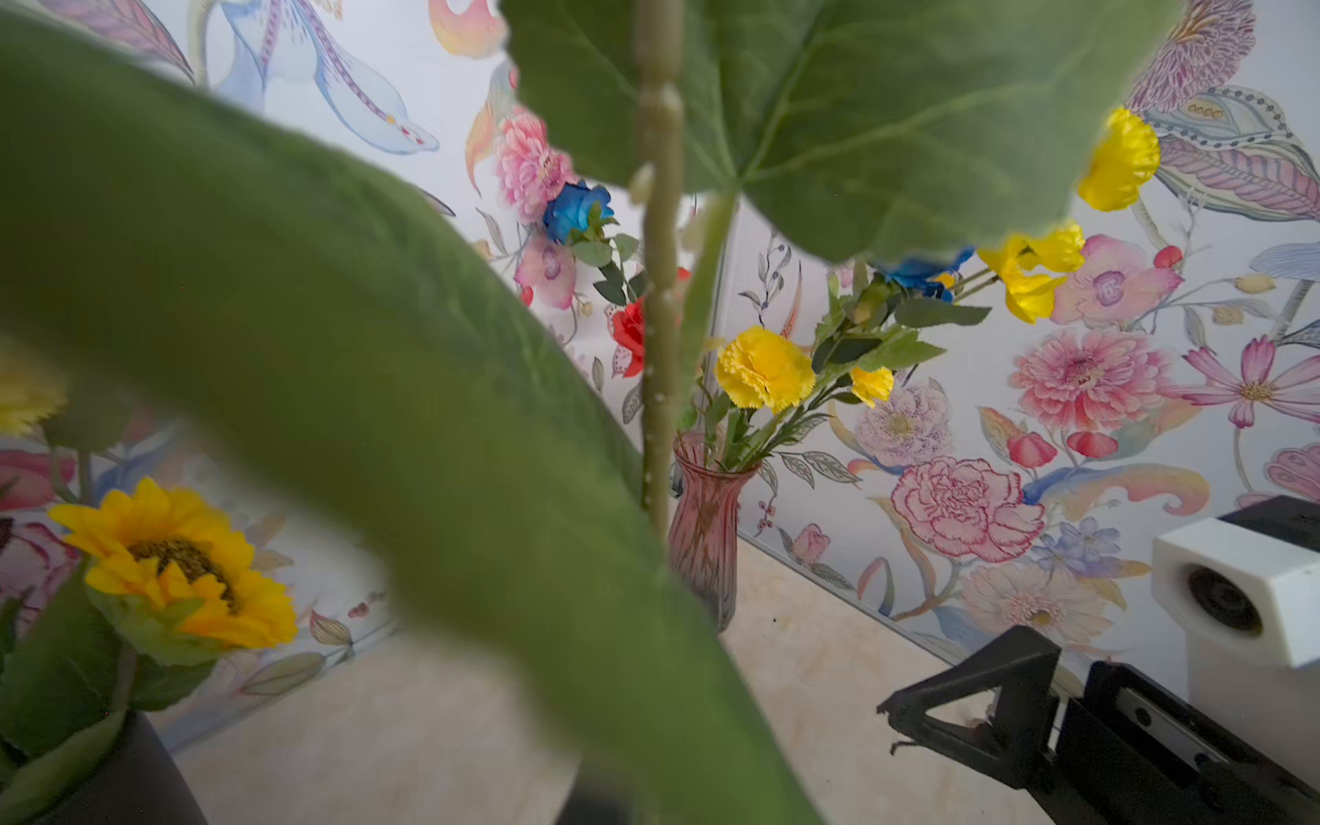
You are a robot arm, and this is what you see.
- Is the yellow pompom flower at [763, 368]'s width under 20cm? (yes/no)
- yes
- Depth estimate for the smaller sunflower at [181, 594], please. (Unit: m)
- roughly 0.184m
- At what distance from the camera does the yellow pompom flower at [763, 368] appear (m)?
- roughly 0.358m
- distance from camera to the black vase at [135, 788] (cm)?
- roughly 20.7cm
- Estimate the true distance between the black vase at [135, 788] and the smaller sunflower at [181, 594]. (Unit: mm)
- roughly 103mm
